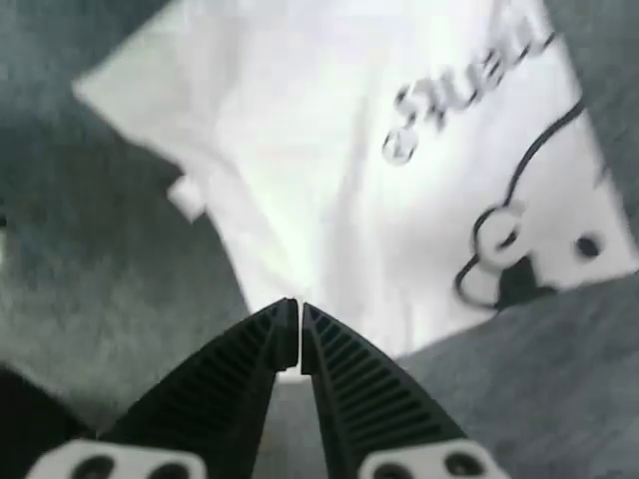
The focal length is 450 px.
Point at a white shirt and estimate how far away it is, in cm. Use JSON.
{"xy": [399, 169], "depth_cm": 19.5}
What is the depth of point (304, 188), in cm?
19.8
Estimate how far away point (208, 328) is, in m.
0.23
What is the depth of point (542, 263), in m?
0.21
